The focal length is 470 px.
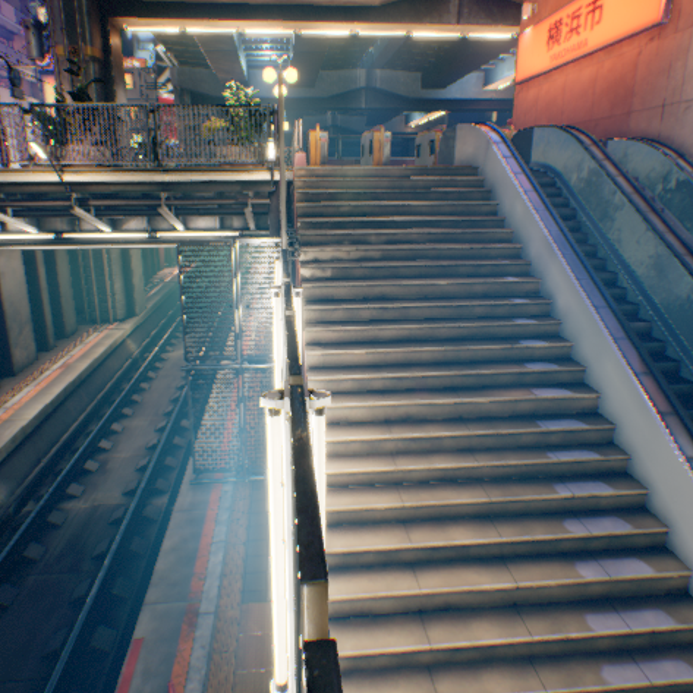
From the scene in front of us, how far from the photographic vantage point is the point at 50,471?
483 inches

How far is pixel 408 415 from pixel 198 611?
4.09 meters

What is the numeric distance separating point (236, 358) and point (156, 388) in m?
9.09

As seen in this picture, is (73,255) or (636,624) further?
(73,255)

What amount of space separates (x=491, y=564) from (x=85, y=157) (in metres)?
10.1

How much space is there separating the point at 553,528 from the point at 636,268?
524 cm

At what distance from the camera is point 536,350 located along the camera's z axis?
23.8 ft

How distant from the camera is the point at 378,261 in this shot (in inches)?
320

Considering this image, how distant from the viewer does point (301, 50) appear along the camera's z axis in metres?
26.7

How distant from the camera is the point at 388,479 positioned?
19.6 feet

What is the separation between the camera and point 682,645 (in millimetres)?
5336

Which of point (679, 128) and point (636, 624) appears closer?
point (636, 624)

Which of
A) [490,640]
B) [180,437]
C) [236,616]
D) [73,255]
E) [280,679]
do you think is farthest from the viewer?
[73,255]

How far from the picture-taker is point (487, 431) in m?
6.28

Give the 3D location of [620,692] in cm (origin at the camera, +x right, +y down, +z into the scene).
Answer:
(258, 324, 500)

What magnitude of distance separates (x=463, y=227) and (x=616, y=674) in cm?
670

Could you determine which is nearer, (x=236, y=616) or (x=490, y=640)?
(x=490, y=640)

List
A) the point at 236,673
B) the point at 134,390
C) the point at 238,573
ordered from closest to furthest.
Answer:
the point at 236,673 → the point at 238,573 → the point at 134,390

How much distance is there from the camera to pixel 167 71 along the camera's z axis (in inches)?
1818

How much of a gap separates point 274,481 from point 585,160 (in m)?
9.94

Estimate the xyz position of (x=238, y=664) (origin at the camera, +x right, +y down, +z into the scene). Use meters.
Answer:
(-1.39, 3.95, 6.25)

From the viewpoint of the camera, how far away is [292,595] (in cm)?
263

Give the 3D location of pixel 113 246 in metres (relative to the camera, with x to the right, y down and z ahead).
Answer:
(-6.75, -2.91, 12.91)
